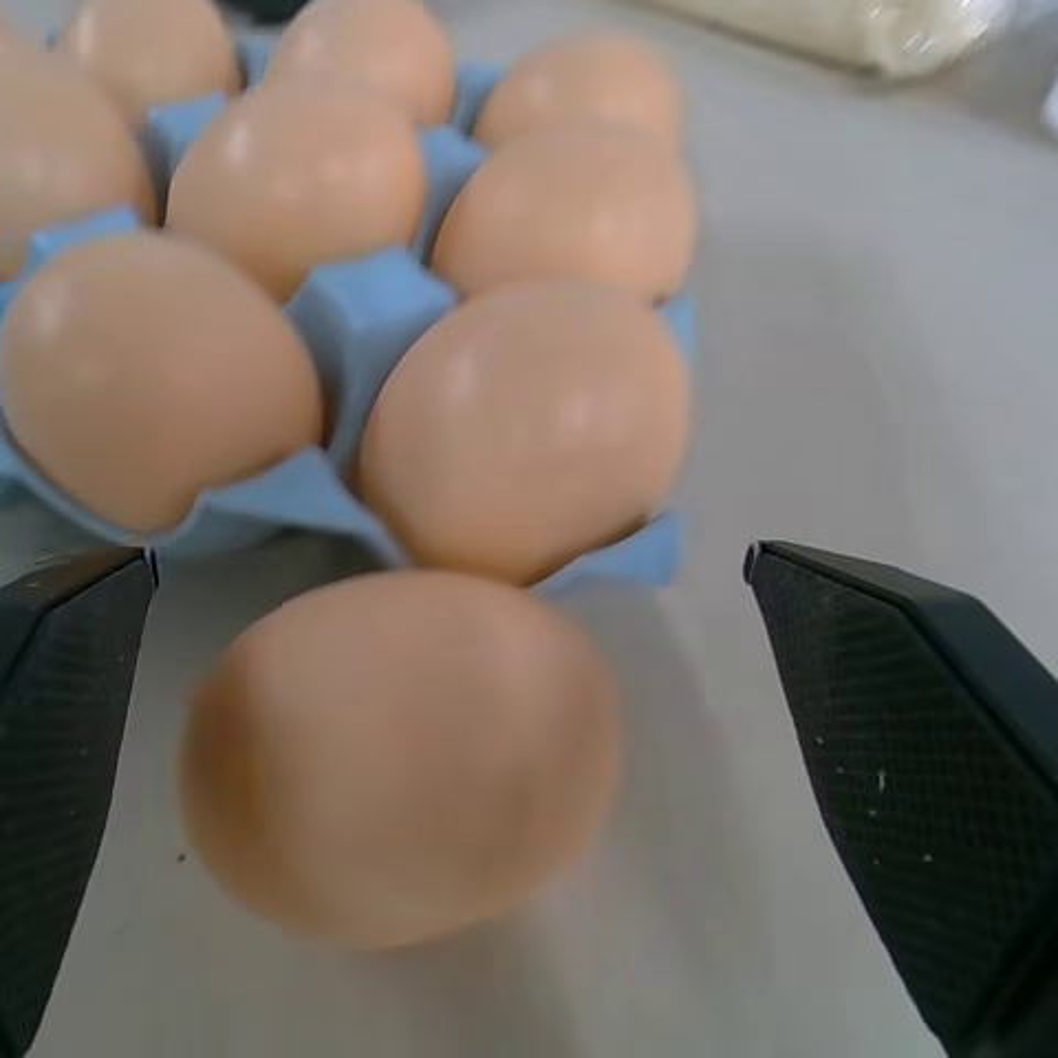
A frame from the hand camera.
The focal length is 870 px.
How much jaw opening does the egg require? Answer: 0.044 meters
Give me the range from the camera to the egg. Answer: 0.082 meters
